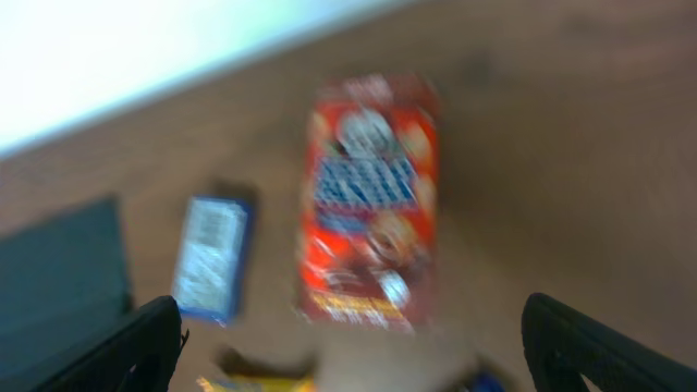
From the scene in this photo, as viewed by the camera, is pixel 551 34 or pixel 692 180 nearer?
pixel 692 180

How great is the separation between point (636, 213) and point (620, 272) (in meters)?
0.037

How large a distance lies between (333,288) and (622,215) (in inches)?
7.01

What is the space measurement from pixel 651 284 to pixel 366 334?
16.7cm

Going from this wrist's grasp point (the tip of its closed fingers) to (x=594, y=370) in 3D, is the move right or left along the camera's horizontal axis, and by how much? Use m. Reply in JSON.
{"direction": "right", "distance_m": 0.047}

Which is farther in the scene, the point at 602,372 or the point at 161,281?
the point at 161,281

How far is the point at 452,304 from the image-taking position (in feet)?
0.709

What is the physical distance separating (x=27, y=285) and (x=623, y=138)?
0.437 m

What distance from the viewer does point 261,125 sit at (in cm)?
26.7

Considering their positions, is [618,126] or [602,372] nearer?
[602,372]

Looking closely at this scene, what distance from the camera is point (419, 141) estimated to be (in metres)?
0.202

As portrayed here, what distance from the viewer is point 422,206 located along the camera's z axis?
194mm

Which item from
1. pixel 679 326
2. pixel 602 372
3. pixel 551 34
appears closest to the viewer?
pixel 602 372

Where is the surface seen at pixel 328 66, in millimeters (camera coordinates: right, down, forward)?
(-13, -97, 269)

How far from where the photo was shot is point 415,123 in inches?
8.02

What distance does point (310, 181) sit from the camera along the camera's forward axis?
0.209 meters

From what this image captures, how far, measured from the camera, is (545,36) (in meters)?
0.244

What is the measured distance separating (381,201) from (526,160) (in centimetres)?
10.6

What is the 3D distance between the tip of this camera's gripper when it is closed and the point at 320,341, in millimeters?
144

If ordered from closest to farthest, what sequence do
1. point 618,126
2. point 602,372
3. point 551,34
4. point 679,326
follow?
point 602,372 < point 679,326 < point 618,126 < point 551,34

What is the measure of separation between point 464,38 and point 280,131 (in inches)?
5.91

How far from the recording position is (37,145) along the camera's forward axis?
303 millimetres

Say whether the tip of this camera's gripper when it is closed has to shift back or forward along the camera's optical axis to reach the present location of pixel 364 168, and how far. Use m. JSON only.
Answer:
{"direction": "forward", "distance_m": 0.106}

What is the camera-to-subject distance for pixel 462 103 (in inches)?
9.59

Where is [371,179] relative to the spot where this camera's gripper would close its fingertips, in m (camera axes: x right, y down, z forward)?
(0.015, -0.043, 0.103)

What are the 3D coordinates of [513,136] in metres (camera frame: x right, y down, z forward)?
(0.111, -0.038, 0.233)

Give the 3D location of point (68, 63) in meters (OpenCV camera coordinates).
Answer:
(-0.207, -0.098, 0.261)
